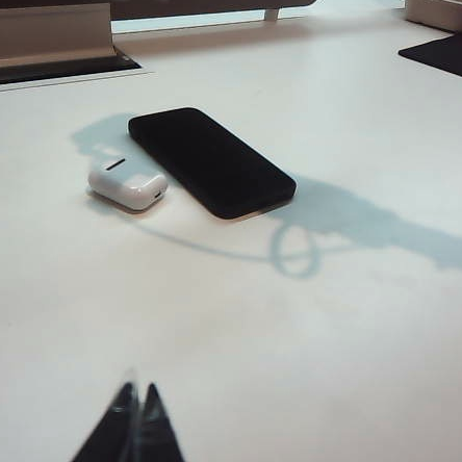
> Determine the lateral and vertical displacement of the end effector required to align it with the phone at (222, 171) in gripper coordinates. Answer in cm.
3.8 cm to the right, 7.7 cm down
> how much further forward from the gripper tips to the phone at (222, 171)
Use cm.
approx. 29.0 cm
